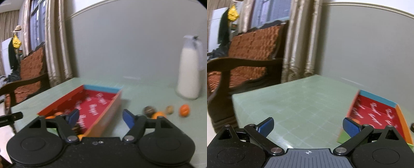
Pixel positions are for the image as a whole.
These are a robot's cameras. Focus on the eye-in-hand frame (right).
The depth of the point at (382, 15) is 43.8 cm.
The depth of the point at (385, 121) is 27.8 cm.
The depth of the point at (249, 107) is 25.5 cm.
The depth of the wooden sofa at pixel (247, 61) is 53.3 cm.
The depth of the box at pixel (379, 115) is 31.0 cm.
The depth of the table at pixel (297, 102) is 32.8 cm.
